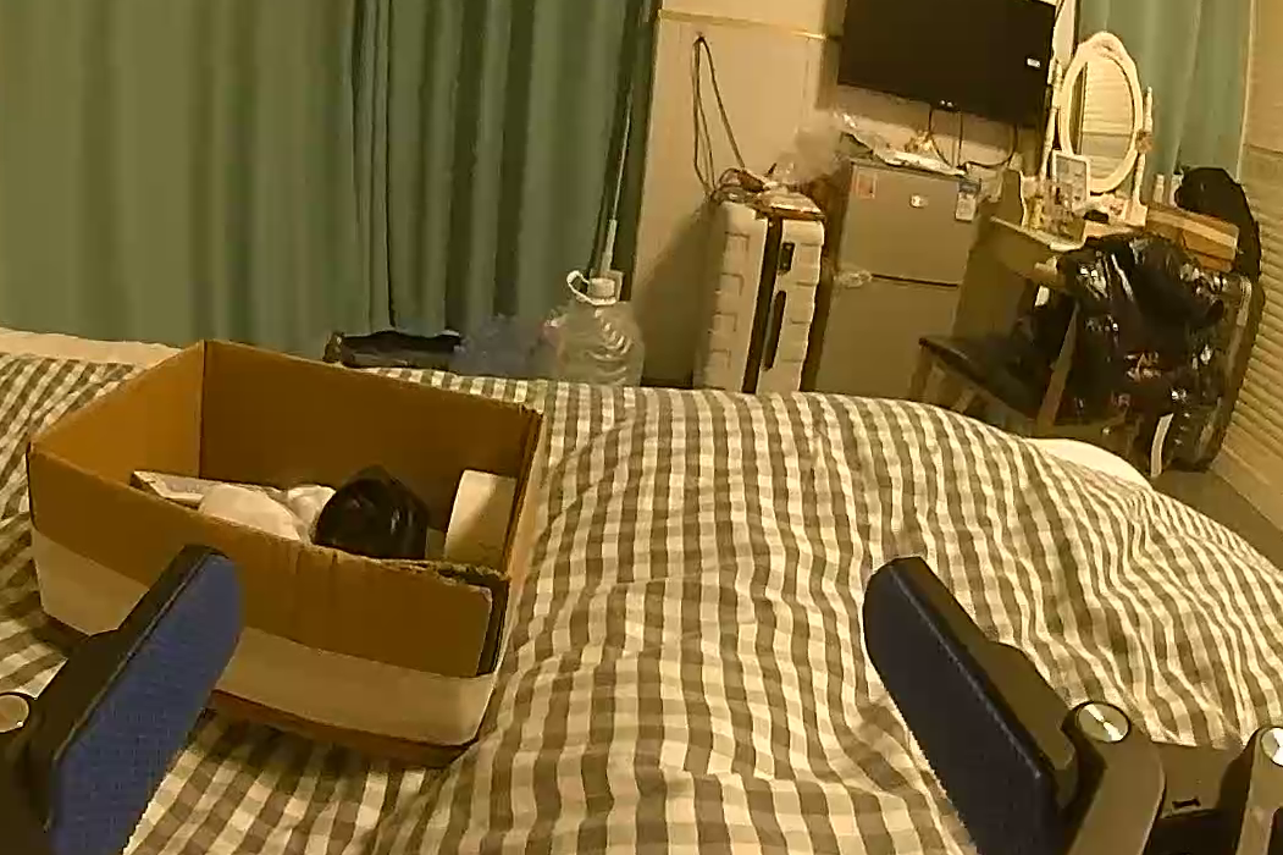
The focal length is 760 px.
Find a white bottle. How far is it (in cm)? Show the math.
Pixel: (593, 331)
Opposite edges: (547, 324), (640, 332)
Size in the image = sqrt((640 - 547)^2 + (332 - 324)^2) = 93 px
Real size ≈ 22.2 cm
Depth = focal length * real size / size in the image = 760 * 22.2 / 93 = 181.4 cm
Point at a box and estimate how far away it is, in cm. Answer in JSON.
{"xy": [357, 651], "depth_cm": 25.7}
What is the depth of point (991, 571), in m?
0.361
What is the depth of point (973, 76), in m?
1.917
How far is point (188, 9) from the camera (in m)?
1.243
